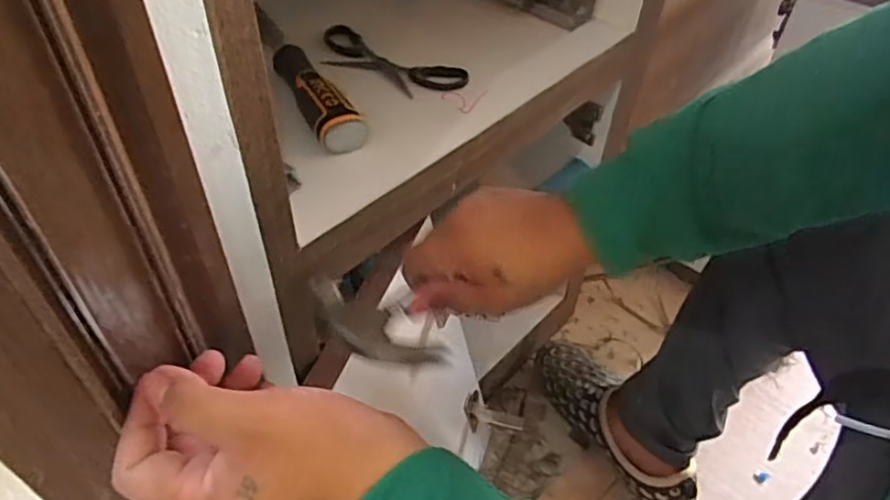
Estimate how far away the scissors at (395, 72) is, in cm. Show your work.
Edge pixels: (322, 36), (464, 87)
Real size parallel to the image plane ≈ 13.6 cm
Size in pixels = √((464 − 322)² + (87 − 36)²) = 151 px
Focal length ≈ 640 px
Distance from the camera = focal length × real size ÷ size in pixels = 640 × 13.6 ÷ 151 = 57.6 cm
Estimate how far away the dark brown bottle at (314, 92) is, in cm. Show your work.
Edge pixels: (278, 47), (358, 149)
Real size parallel to the image plane ≈ 10.5 cm
Size in pixels = √((358 − 278)² + (149 − 47)²) = 130 px
Distance from the camera = focal length × real size ÷ size in pixels = 640 × 10.5 ÷ 130 = 51.7 cm
